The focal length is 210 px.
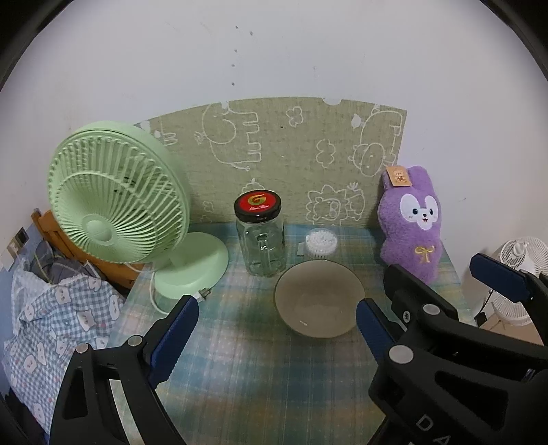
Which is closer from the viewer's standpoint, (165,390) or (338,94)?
(165,390)

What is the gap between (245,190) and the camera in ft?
1.395

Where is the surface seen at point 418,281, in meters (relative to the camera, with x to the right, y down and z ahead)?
(0.064, 0.019, 0.078)

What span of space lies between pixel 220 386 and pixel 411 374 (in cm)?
29.0

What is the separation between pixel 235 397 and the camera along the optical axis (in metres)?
0.227

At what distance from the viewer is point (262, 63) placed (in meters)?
0.252

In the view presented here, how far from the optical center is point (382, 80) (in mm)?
243

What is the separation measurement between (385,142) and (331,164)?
114 millimetres

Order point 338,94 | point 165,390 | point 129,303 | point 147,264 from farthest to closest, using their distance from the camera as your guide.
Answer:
point 147,264 > point 129,303 > point 338,94 > point 165,390

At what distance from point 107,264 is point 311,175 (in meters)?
0.833

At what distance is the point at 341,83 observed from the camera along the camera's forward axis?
0.262m

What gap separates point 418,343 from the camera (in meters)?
0.051

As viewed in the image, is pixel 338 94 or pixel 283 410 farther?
pixel 338 94

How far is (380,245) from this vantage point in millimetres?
416

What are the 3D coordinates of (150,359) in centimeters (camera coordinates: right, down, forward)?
(-5.0, 4.8, 6.2)

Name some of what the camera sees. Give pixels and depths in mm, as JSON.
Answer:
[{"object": "plaid tablecloth", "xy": [240, 359], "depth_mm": 271}, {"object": "grey-brown bowl", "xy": [319, 299], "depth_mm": 307}, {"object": "purple plush rabbit", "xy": [413, 223], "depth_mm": 304}, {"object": "green fan", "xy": [120, 202], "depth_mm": 164}, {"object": "red lid", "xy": [258, 205], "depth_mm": 307}]

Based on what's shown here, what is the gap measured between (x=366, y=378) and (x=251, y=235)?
0.904ft

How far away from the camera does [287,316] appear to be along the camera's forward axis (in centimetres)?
26.6
